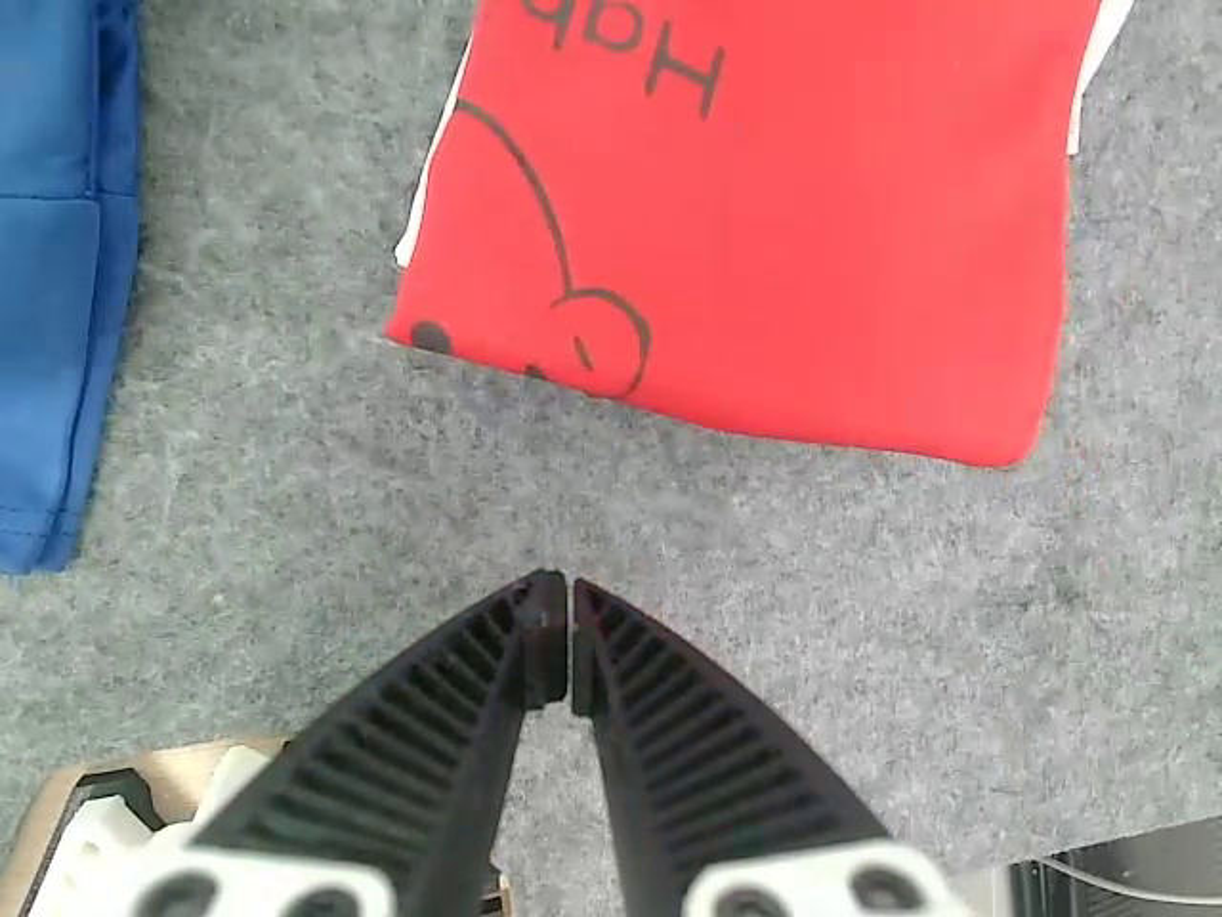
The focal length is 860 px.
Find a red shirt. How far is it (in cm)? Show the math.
Position in the image: (764, 209)
Opposite edges: (430, 149), (1064, 235)
Apparent size = sqrt((1064 - 430)^2 + (235 - 149)^2) = 640 px
Real size: about 14.0 cm
Depth = focal length * real size / apparent size = 860 * 14.0 / 640 = 18.8 cm
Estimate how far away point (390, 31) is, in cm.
23.8
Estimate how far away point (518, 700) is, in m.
0.12
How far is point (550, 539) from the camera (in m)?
0.27
